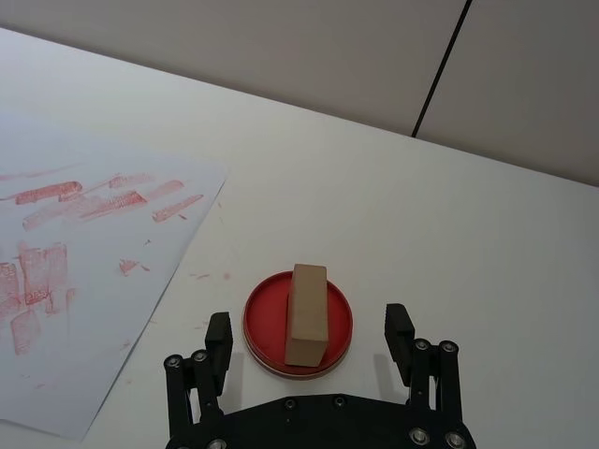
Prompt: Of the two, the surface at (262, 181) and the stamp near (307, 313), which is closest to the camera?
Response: The stamp near (307, 313)

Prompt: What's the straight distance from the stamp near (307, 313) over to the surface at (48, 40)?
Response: ~436 mm

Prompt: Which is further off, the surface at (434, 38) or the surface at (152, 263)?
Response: The surface at (434, 38)

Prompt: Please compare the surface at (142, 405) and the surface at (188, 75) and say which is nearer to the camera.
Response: The surface at (142, 405)

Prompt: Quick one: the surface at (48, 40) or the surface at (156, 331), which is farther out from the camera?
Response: The surface at (48, 40)

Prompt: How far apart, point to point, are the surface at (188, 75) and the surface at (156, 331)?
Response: ~298 mm

